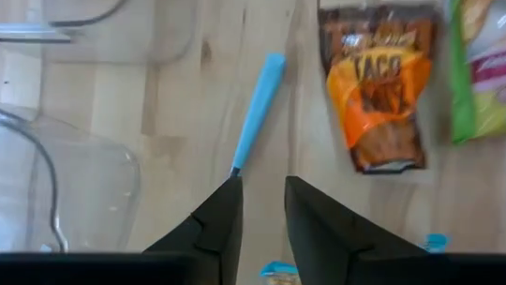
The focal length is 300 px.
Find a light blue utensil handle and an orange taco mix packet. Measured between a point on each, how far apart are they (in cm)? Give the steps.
Light blue utensil handle: at (271, 74), depth: about 22.0 cm
Orange taco mix packet: at (378, 38), depth: about 21.6 cm
Gap in the image plane: about 8.0 cm
Depth gap = 22.0 - 21.6 = 0.4 cm
Straight-line distance = sqrt(gap in the image plane^2 + depth gap^2) = sqrt(8.0^2 + 0.4^2) = 8.0 cm
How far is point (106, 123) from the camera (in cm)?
24.8
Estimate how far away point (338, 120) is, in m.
0.221
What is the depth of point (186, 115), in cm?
23.8
